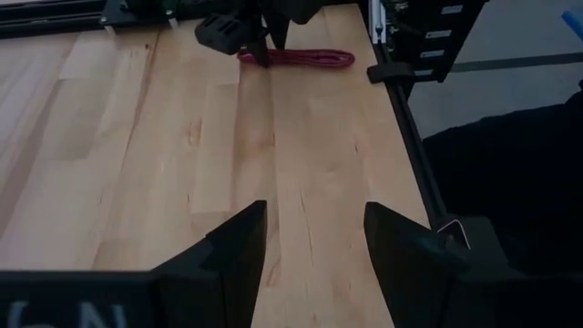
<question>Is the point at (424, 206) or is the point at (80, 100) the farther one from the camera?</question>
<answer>The point at (80, 100)</answer>
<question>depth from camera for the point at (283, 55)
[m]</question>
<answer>About 0.425 m</answer>
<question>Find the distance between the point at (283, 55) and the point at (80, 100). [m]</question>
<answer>About 0.297 m</answer>
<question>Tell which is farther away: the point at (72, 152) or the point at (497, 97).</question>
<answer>The point at (497, 97)</answer>
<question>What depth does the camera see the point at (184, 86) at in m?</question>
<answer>About 0.417 m</answer>
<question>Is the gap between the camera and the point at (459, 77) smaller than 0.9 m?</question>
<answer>Nope</answer>
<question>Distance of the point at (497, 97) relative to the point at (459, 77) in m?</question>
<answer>About 0.186 m</answer>
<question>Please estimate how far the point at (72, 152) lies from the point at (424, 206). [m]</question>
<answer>About 0.423 m</answer>
